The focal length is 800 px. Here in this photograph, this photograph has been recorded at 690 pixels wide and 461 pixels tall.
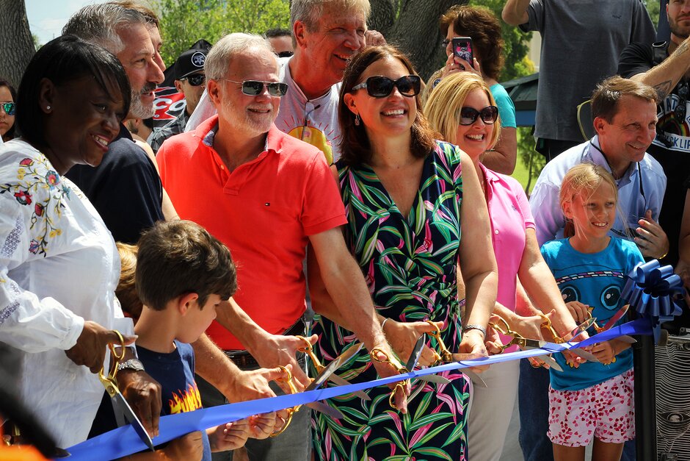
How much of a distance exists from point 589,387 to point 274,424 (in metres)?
2.03

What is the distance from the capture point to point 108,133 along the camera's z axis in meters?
2.18

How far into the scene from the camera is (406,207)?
9.87 ft

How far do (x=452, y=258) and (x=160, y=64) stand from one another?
1400mm

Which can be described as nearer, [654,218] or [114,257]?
[114,257]

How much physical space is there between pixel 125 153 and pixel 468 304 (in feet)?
4.45

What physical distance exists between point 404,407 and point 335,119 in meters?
1.70

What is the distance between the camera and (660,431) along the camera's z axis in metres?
3.93

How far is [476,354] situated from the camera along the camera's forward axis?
2.83m

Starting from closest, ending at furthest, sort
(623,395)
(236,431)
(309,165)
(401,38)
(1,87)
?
1. (236,431)
2. (309,165)
3. (623,395)
4. (1,87)
5. (401,38)

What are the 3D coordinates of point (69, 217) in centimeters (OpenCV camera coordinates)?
(-68, -3, 198)

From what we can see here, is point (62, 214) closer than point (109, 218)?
Yes

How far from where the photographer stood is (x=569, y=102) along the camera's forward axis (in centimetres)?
573

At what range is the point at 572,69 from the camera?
5785mm

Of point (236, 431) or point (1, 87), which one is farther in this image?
point (1, 87)

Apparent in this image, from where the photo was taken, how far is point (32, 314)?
182cm

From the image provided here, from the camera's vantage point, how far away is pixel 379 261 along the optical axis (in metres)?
2.95

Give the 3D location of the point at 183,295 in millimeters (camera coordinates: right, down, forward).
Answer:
(-455, 182, 2260)

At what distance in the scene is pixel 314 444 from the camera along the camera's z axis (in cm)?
317

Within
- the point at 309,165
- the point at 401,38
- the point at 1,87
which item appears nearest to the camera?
the point at 309,165

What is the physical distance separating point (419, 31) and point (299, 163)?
613cm

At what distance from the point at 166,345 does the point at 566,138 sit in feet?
13.2

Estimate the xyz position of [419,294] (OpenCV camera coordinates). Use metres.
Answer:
(0.27, 0.23, 2.94)
